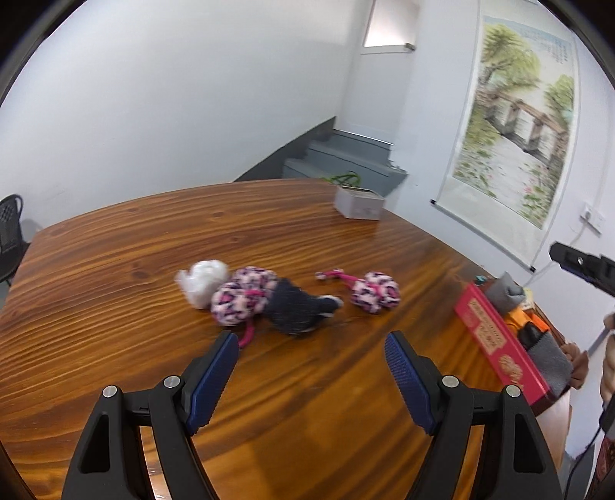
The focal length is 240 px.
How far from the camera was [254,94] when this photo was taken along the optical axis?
1.382 meters

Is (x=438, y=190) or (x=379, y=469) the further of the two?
(x=438, y=190)

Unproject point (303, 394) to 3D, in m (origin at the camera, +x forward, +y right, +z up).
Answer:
(0.195, -0.007, -0.113)

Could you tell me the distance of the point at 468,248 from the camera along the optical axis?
120.3cm

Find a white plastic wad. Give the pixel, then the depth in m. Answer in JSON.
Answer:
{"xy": [203, 281], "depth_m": 0.243}

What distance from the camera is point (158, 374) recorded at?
0.174 metres

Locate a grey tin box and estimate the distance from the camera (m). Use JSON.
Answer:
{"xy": [359, 204], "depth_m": 0.543}

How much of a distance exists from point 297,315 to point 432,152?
1.527 m

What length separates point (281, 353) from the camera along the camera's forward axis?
22.9 centimetres

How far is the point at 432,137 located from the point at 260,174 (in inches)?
54.20

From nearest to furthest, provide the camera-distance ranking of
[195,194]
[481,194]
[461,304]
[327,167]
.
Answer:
[461,304]
[195,194]
[481,194]
[327,167]

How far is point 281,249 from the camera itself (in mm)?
390

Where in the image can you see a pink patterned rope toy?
[242,296]

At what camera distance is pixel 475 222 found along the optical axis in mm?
1134

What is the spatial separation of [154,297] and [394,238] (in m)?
0.486

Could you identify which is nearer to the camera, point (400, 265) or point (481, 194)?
point (400, 265)

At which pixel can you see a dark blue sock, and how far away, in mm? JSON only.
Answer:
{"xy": [298, 310], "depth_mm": 229}

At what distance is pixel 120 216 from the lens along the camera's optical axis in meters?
0.389

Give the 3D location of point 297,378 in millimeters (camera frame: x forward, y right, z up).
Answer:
(209, -13, -102)

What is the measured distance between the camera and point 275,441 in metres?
0.154

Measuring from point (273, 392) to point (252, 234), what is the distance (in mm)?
294
